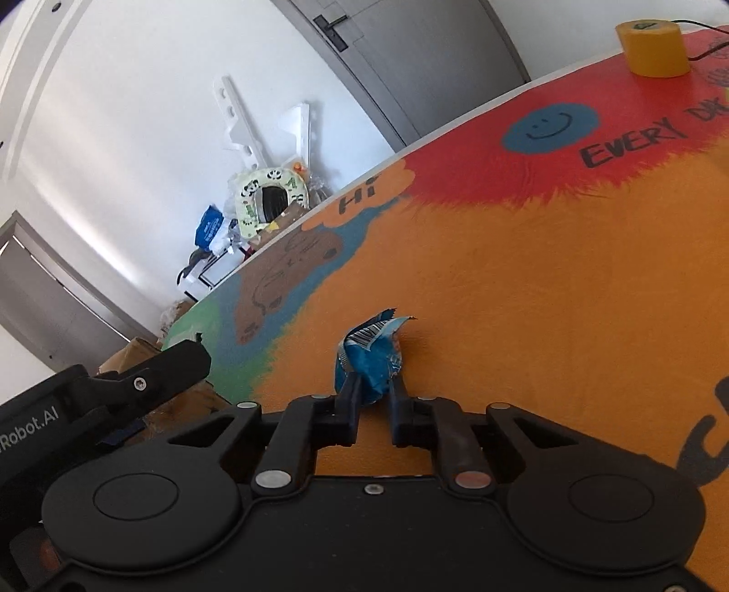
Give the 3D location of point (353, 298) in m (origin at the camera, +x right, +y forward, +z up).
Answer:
(-0.016, 0.254, 0.001)

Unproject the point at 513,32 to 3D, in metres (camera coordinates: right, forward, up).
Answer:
(0.667, 1.147, 1.283)

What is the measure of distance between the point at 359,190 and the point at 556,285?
28.3 centimetres

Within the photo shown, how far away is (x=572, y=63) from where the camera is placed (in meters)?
0.892

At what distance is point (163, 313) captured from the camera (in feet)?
7.846

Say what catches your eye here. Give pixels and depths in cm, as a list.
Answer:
- mat (546, 296): 15.5 cm

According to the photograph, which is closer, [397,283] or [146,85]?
[397,283]

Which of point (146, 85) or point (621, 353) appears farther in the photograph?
point (146, 85)

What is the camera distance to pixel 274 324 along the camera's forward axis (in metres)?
0.304

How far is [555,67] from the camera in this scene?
3.404 ft

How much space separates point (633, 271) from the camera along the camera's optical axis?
129 millimetres

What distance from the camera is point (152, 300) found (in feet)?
7.825

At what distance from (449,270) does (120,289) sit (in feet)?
9.656

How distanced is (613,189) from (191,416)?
1.022 feet

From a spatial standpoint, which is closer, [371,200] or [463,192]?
[463,192]

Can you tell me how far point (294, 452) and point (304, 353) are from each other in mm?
185

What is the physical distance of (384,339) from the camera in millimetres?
143

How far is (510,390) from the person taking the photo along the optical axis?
0.138 meters
